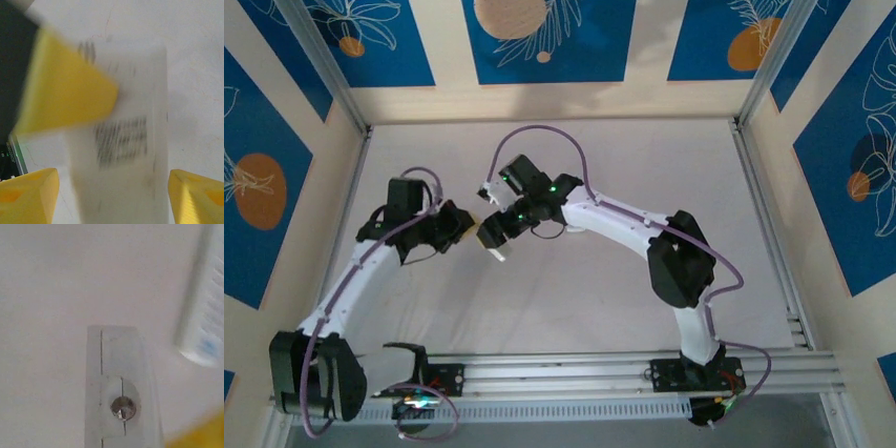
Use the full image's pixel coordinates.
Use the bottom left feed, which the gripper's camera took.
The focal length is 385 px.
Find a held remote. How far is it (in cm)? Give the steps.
Pixel: (120, 430)
Edge pixels: (85, 437), (163, 437)
Apparent span = 163 - 85 = 78 px
Physical span ≈ 1.6 cm
Distance from the camera = focal length × physical span / apparent span = 385 × 1.6 / 78 = 7.9 cm
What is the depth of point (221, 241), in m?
0.349
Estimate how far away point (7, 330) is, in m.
0.233
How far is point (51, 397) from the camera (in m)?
0.266
